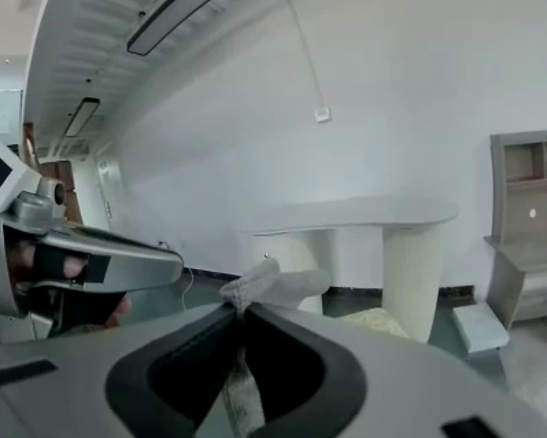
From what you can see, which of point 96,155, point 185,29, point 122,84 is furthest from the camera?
point 96,155

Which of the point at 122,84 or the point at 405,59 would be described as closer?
the point at 405,59

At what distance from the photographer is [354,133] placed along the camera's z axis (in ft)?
4.15

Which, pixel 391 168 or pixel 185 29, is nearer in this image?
pixel 391 168

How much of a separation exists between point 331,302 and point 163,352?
166.7 centimetres

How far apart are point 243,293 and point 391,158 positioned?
140.5 centimetres

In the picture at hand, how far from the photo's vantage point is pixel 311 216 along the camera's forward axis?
1117 millimetres

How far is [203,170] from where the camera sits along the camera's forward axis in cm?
186.5

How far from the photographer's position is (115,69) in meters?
1.61

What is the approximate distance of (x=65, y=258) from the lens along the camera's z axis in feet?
0.31

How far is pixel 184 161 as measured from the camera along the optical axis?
1.94 m

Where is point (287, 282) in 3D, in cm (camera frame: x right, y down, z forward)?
(0.9, 3.9, 12.8)

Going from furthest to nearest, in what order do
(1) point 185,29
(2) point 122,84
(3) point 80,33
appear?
(2) point 122,84 → (1) point 185,29 → (3) point 80,33

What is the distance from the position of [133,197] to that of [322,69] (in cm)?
281.3

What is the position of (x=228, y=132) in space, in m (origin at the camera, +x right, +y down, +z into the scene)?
(-0.378, -0.745, 1.651)

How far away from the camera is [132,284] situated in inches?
5.04

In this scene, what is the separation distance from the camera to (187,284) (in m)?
2.08

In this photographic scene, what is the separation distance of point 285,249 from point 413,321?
2.504ft

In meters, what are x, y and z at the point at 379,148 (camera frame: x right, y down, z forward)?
(0.682, -0.429, 1.228)

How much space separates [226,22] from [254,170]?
4.730ft

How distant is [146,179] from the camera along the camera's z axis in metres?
2.31

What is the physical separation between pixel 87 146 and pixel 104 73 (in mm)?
2220

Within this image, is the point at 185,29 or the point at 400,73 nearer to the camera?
the point at 400,73
